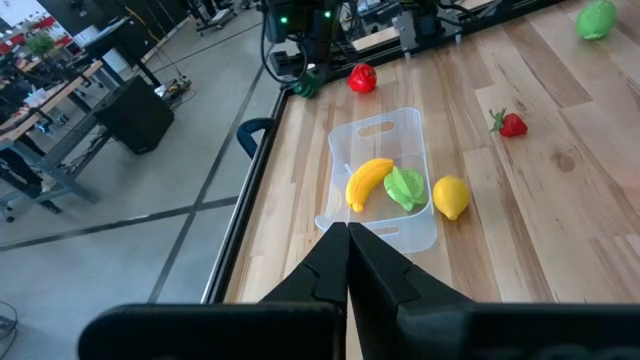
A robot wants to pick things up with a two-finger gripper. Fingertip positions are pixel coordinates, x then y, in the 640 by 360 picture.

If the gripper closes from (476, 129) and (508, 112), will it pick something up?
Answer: No

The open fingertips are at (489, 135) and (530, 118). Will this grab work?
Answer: Yes

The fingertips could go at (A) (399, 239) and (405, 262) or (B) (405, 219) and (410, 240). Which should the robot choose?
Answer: B

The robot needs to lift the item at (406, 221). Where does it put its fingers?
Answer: [[412, 211], [420, 244]]

